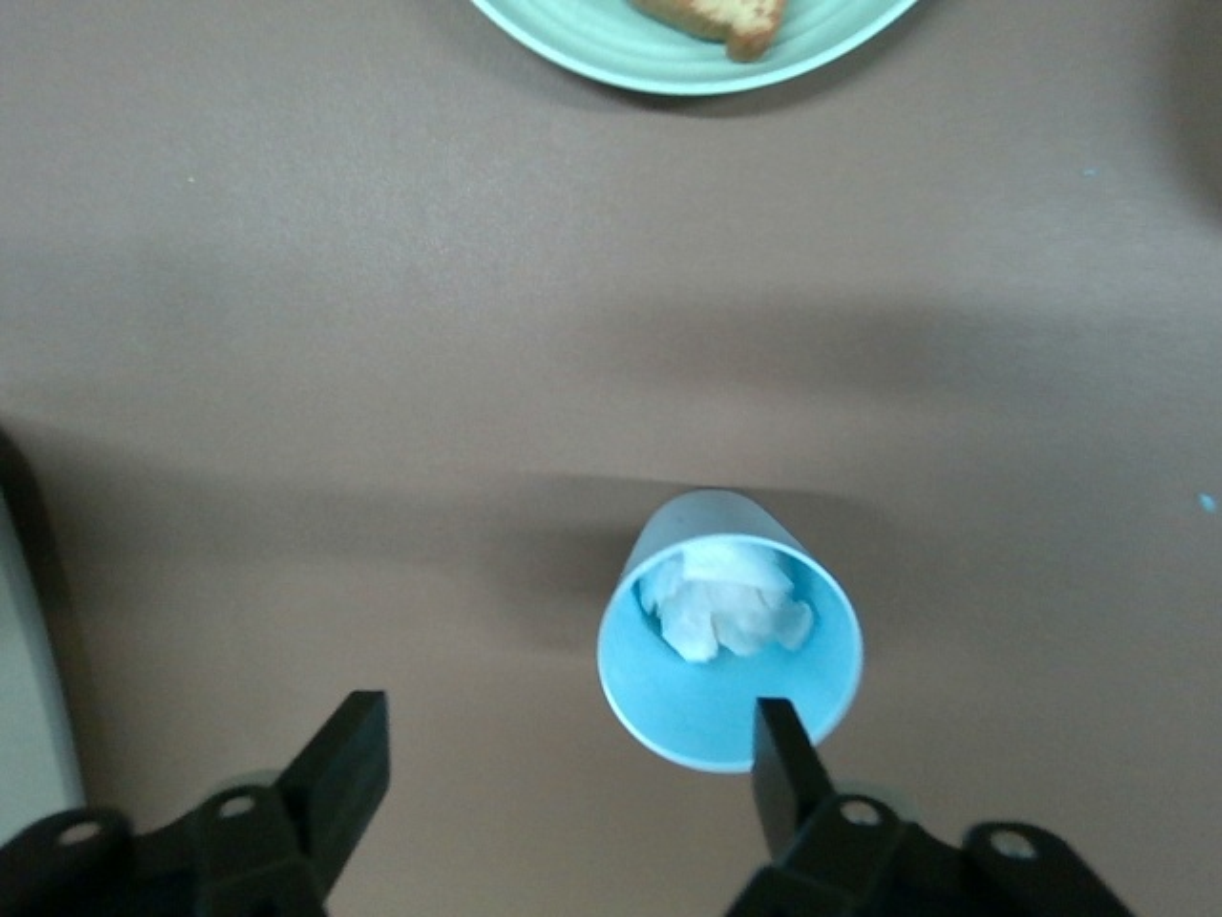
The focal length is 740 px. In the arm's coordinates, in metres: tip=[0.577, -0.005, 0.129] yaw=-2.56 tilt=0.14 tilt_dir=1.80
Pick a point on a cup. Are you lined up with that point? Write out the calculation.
Cup: pixel (690, 711)
Going straight down, the gripper lands at: (607, 547)
Offset right in the image ≈ 0.030 m
Offset up in the image ≈ -0.039 m
Image right, in the arm's axes = (cos(yaw), sin(yaw)) = (cos(-2.56), sin(-2.56)) = (-0.836, -0.549)
Image up, in the arm's axes = (-sin(yaw), cos(yaw)) = (0.549, -0.836)
Move = offset right × image right + offset up × image up = 0.030 × (-0.836, -0.549) + (-0.039) × (0.549, -0.836) = (-0.046, 0.016) m
Target = tip + move = (0.577, -0.005) + (-0.046, 0.016) = (0.531, 0.011) m
Length of the move = √((-0.046)² + 0.016²) = 0.049 m
Lined up (within 0.02 m)? 0.049 ≥ 0.02, so no
